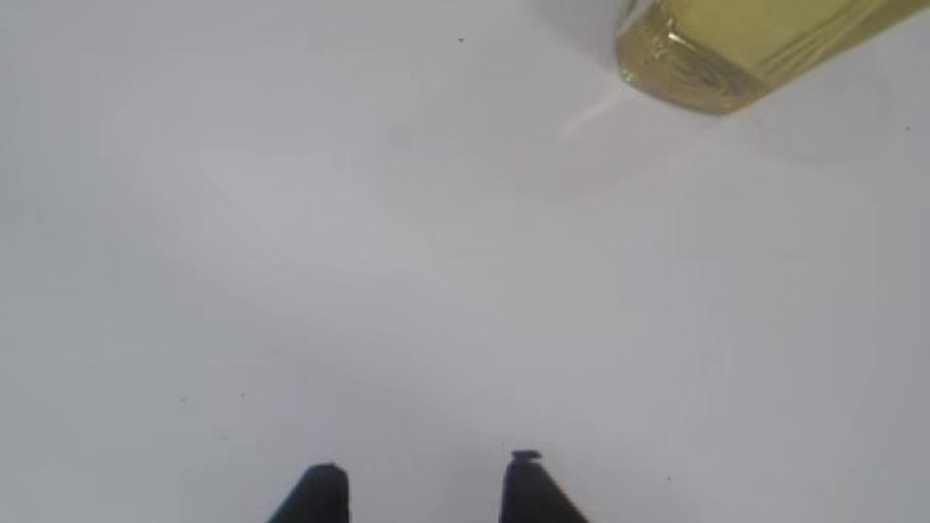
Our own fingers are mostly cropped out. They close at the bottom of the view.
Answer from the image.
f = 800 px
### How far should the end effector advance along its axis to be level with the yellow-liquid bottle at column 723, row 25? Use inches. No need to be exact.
7 inches more.

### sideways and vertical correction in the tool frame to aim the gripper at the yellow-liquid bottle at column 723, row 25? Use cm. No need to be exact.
Move the gripper 10 centimetres right and 7 centimetres up.

